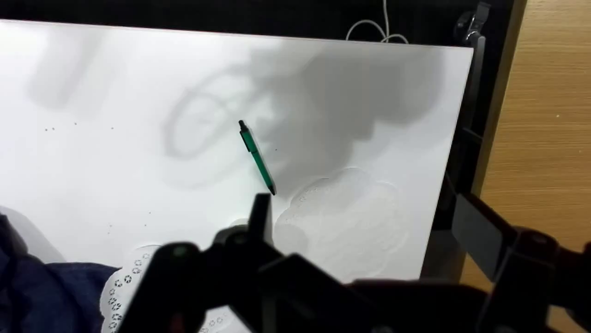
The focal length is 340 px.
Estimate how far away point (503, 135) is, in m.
0.608
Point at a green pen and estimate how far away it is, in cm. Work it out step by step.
Position in the image: (256, 157)
Endpoints: (239, 120), (274, 195)
Size in pixels = √((274 − 239)² + (195 − 120)²) = 83 px
Real size ≈ 14.2 cm
Depth = focal length × real size ÷ size in pixels = 340 × 14.2 ÷ 83 = 58.2 cm
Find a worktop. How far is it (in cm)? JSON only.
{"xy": [138, 184], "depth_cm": 55.0}
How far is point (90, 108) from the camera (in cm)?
49.2
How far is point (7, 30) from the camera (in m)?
0.438
